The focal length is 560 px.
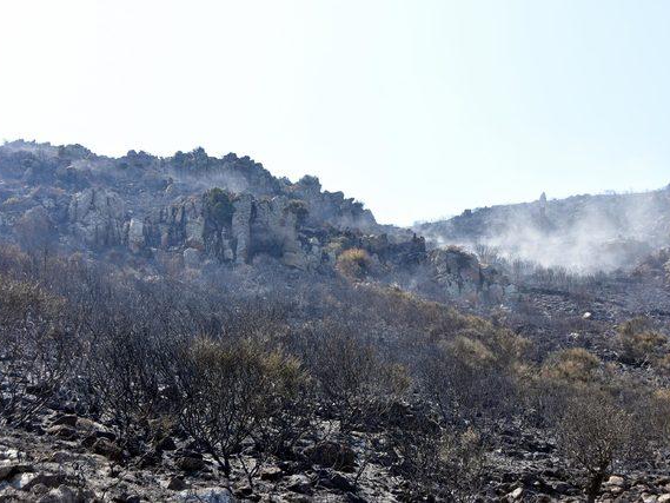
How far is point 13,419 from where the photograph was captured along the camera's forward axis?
1302 centimetres

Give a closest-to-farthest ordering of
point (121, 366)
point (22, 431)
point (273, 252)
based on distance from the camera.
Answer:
point (22, 431) < point (121, 366) < point (273, 252)

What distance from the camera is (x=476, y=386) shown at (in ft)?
89.4

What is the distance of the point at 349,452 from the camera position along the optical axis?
16169 mm

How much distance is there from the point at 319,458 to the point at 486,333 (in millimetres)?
29615

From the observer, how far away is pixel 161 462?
40.5 ft

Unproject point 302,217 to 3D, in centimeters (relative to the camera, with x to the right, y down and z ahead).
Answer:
(-422, -435, 7174)

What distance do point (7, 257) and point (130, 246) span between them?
49.1ft

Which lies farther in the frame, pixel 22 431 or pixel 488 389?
pixel 488 389

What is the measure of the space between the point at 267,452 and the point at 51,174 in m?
71.2

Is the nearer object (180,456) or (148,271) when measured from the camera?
(180,456)

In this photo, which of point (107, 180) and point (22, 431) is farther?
point (107, 180)

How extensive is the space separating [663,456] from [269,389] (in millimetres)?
16785

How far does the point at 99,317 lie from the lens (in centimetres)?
2525

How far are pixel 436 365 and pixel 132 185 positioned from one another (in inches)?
2394

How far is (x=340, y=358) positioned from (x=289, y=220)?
3850 centimetres

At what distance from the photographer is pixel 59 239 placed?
51635 millimetres

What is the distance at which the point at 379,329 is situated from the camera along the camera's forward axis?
37449mm

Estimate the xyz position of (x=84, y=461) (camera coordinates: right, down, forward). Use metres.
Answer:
(-4.60, 3.85, 10.23)

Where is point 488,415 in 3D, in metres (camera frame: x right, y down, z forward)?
(6.75, 7.22, 25.00)

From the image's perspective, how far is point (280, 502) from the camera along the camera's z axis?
454 inches

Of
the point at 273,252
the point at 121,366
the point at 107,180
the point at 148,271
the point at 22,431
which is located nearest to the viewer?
the point at 22,431

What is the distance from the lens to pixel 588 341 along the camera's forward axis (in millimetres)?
44637
